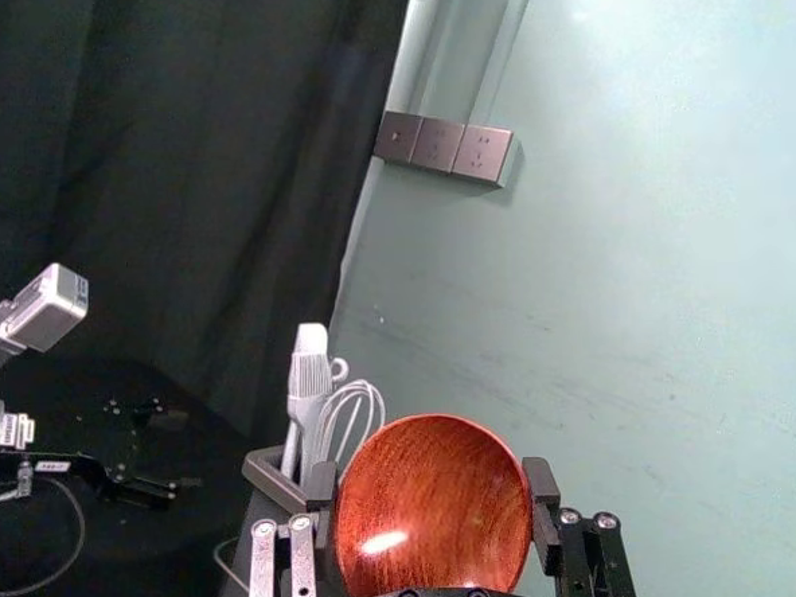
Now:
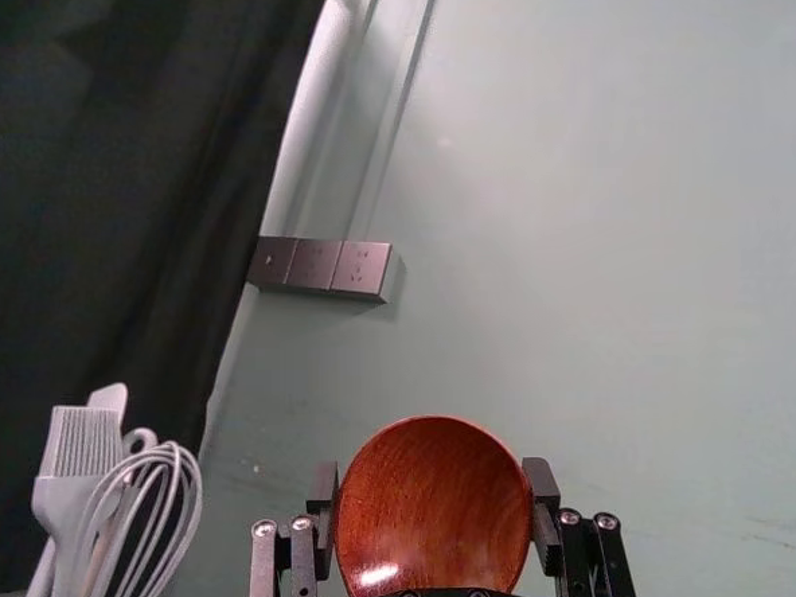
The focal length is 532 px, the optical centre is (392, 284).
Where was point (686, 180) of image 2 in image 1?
out of view
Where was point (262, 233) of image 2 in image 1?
[388, 108]
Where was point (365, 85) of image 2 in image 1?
out of view
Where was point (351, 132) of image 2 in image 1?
out of view
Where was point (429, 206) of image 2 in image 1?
[555, 90]
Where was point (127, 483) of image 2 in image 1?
[338, 400]
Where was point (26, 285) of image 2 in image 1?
[198, 168]
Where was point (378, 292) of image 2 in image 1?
[496, 179]
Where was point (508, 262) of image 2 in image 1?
[629, 160]
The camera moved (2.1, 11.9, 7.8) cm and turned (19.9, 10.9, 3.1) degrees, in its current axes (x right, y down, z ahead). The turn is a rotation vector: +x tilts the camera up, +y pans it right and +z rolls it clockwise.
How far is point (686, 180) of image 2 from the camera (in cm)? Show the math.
In image 1: out of view, so can't triangulate
Depth by eye ≈ 70.6 cm
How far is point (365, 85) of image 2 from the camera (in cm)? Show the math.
In image 1: out of view, so can't triangulate
Depth by eye ≈ 101.2 cm
